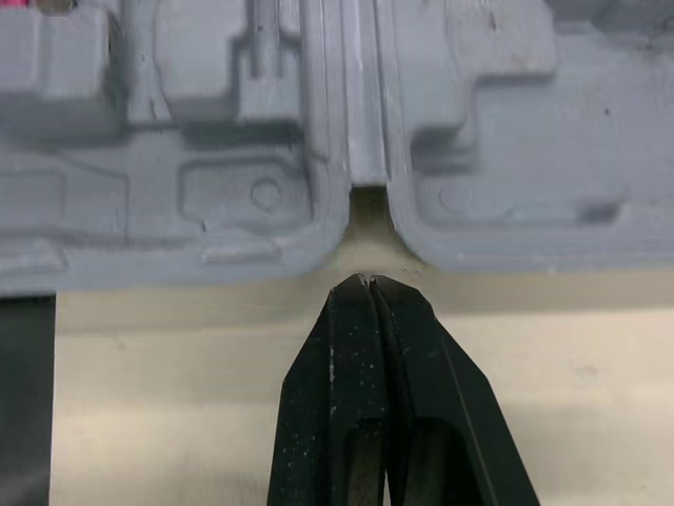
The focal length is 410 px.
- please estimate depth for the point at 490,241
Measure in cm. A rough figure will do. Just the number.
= 9
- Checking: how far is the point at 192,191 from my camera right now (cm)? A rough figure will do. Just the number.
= 10
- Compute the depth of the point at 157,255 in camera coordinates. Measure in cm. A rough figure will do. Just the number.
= 8
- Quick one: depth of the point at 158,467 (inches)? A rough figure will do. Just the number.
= 4
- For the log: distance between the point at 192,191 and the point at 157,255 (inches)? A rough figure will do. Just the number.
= 1
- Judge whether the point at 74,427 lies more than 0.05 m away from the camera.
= yes
